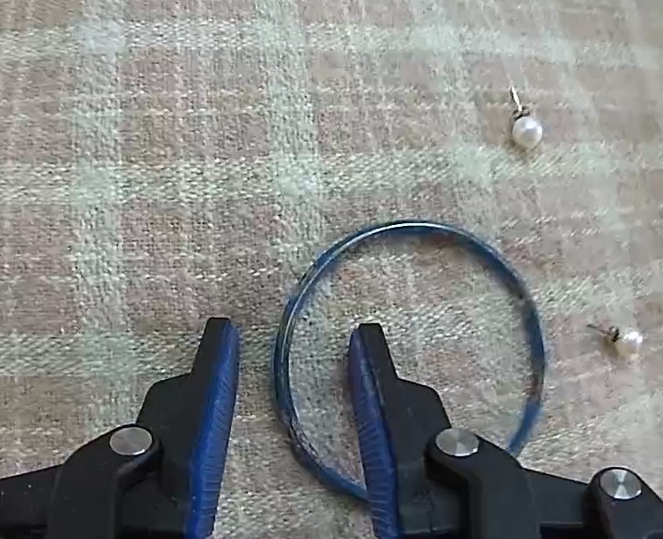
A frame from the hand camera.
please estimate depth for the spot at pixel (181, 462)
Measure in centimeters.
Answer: 7.7 cm
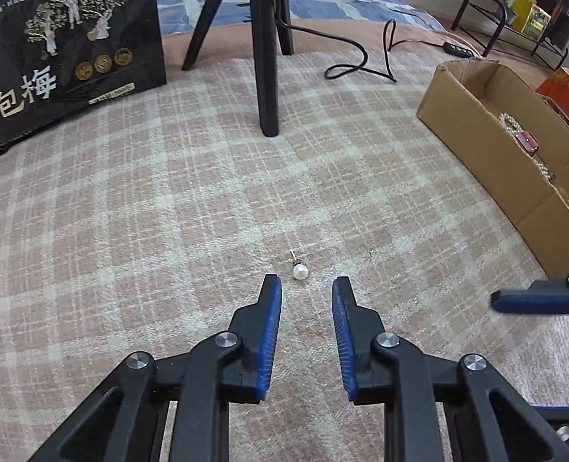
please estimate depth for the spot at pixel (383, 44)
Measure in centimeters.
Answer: 31.8 cm
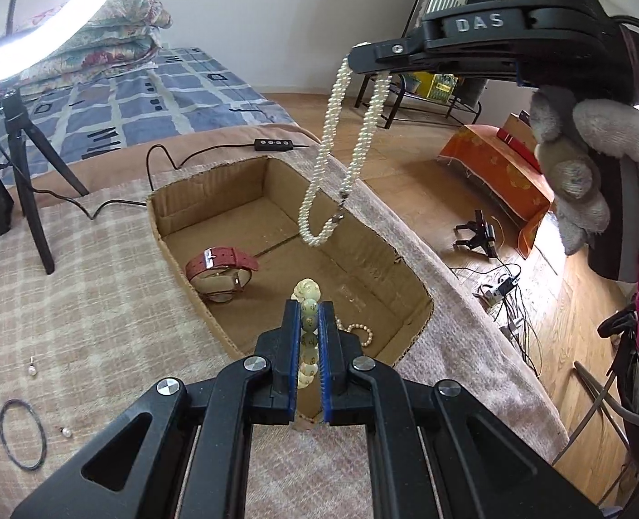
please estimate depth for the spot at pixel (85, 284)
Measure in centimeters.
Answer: 20.8 cm
